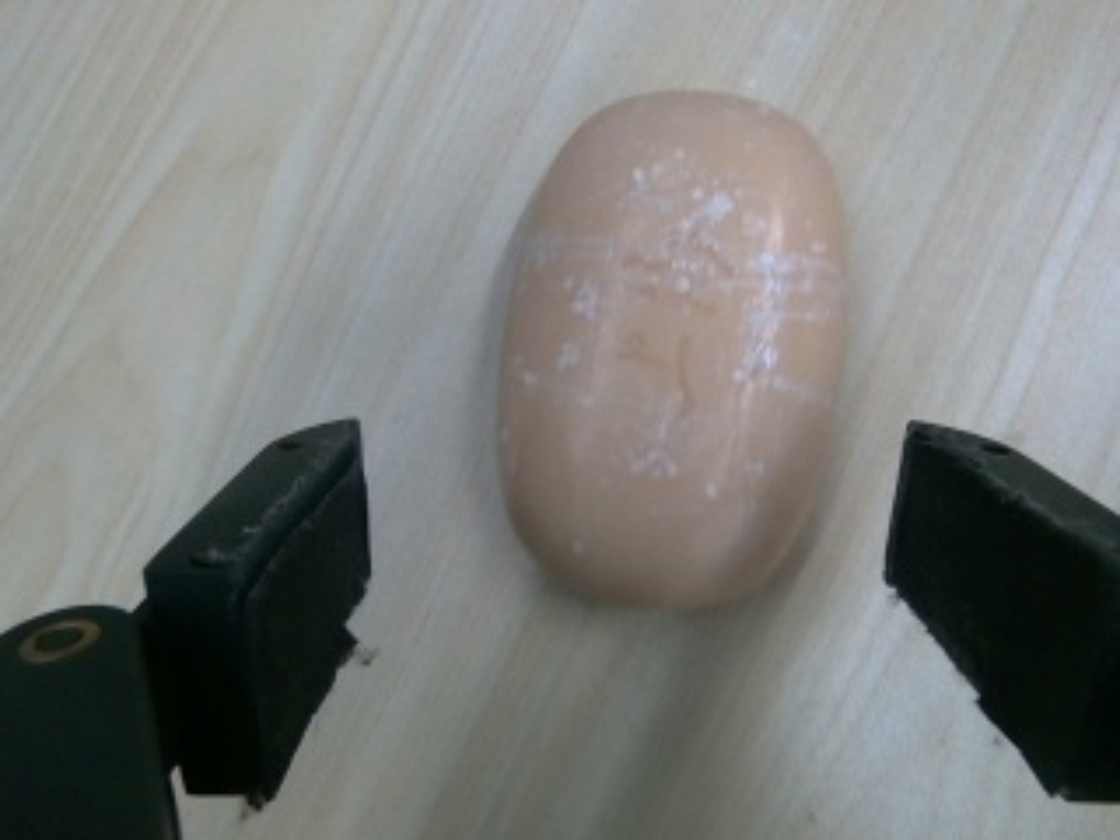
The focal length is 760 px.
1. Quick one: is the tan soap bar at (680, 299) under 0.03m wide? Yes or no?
No.
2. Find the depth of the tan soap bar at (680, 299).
124mm.
